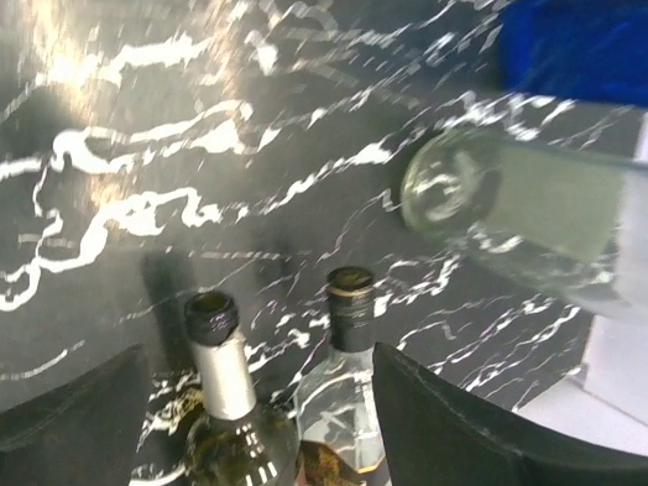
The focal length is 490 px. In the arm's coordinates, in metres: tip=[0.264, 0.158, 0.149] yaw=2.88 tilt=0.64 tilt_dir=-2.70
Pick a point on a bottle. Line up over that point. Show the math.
Bottle: pixel (244, 465)
Spot straight below the gripper: (133, 222)
Error right in the picture ≈ 0.030 m
Error up in the picture ≈ -0.133 m
Picture right, in the arm's axes = (cos(yaw), sin(yaw)) = (cos(2.88), sin(2.88)) = (-0.966, 0.259)
Picture up, in the arm's axes = (-sin(yaw), cos(yaw)) = (-0.259, -0.966)
Move = error right * picture right + error up * picture up = 0.030 * (-0.966, 0.259) + (-0.133) * (-0.259, -0.966) = (0.005, 0.136) m
New position = tip + move = (0.264, 0.158) + (0.005, 0.136) = (0.269, 0.294) m
Distance to move = sqrt(0.005^2 + 0.136^2) = 0.136 m
Lined up before the move (within 0.02 m)? 0.136 >= 0.02, so no
